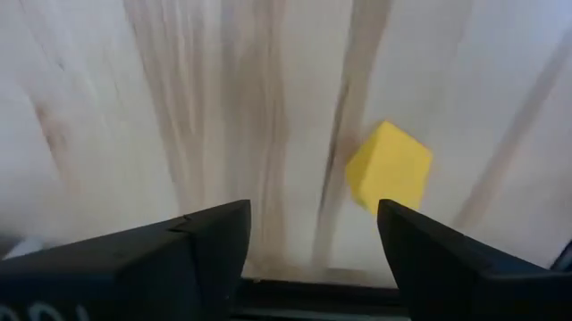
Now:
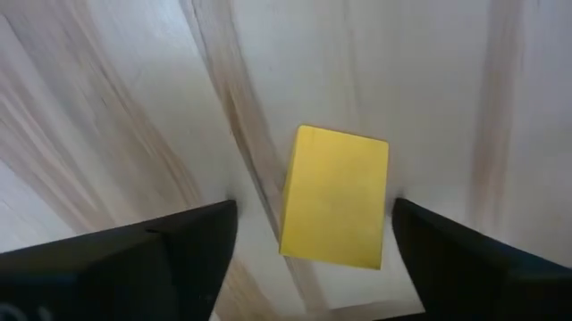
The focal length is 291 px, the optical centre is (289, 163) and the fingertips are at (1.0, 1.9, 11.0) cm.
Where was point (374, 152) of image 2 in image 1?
[422, 159]
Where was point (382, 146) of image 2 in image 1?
[428, 156]
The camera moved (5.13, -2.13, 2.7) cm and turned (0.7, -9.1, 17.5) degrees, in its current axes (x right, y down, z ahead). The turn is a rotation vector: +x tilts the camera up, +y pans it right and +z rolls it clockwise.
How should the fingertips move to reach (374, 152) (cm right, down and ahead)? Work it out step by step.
In image 1: (422, 159)
Lens distortion: small
Corrected for the turn = (422, 159) rotated by (-0.7, 9.1, -17.5) degrees = (474, 111)
Disparity in x = 474 - 374 = 100 px
Pixels from centre = 474 - 289 = 185 px
Depth = (focal length · move right - pixels from centre · move ahead) / disparity = (291 · 5.13 - 185 · 2.7) / 100 = (1492.83 - 499.5) / 100 = 993.33 / 100 = 9.9 cm
Right of the camera = (x - centre x) · depth / focal length = (374 - 289) · 9.9 / 291 = 2.9 cm
Down from the camera = (y - centre y) · depth / focal length = (152 - 163) · 9.9 / 291 = -0.4 cm
From the fingertips = (right, down, depth) - fingertips = (2.9, -0.4, 9.9) - (1.0, 1.9, 11.0) = (1.9, -2.3, -1.1) cm
Is that point where the fingertips would close? no
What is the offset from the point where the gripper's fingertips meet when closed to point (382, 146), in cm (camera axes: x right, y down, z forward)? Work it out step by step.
In image 1: (428, 156)
Lens distortion: small
Corrected for the turn = (428, 156) rotated by (-0.7, 9.1, -17.5) degrees = (480, 106)
Disparity in x = 480 - 382 = 98 px
Pixels from centre = 480 - 289 = 191 px
Depth = (focal length · move right - pixels from centre · move ahead) / disparity = (291 · 5.13 - 191 · 2.7) / 98 = (1492.83 - 515.7) / 98 = 977.13 / 98 = 10.0 cm
Right of the camera = (x - centre x) · depth / focal length = (382 - 289) · 10.0 / 291 = 3.2 cm
Down from the camera = (y - centre y) · depth / focal length = (146 - 163) · 10.0 / 291 = -0.6 cm
From the fingertips = (right, down, depth) - fingertips = (3.2, -0.6, 10.0) - (1.0, 1.9, 11.0) = (2.2, -2.5, -1.0) cm
Is that point where the fingertips would close? no
